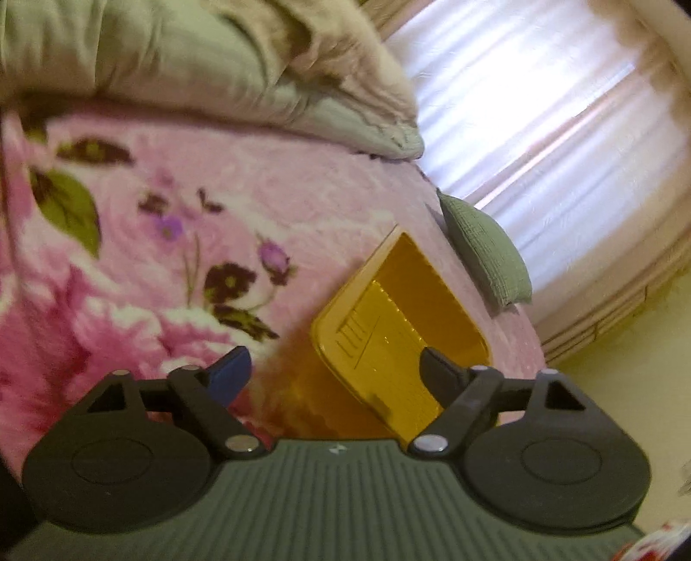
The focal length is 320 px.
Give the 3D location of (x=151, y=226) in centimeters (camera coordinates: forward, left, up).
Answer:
(19.3, 12.7, 3.2)

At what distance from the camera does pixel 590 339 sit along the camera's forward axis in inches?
64.17

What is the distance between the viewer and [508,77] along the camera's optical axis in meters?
1.485

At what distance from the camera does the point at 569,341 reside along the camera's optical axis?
5.595 feet

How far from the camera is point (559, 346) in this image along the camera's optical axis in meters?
1.743

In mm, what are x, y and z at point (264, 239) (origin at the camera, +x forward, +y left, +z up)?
(284, 65, 30)

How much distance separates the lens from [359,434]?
189 mm

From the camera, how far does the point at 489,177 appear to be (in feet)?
5.588

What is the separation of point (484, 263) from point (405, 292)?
0.624 metres

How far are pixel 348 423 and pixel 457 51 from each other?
2.130 metres

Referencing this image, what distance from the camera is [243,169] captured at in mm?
331

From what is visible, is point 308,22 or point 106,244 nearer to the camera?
point 106,244

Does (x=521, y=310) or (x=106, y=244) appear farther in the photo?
(x=521, y=310)

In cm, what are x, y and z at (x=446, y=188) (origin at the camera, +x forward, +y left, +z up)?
(184.9, -67.2, 51.4)

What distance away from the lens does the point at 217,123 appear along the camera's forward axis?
1.137 feet

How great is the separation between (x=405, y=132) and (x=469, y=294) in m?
0.573

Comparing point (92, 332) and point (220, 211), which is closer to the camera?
point (92, 332)

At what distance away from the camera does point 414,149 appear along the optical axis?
3.603 feet

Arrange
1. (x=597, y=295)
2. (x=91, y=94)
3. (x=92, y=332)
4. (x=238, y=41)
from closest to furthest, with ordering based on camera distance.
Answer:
(x=92, y=332) < (x=91, y=94) < (x=238, y=41) < (x=597, y=295)

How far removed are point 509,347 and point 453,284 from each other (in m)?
0.295

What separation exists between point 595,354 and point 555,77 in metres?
1.920

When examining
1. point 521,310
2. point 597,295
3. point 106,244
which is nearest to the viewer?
point 106,244

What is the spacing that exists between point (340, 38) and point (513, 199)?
1694 millimetres
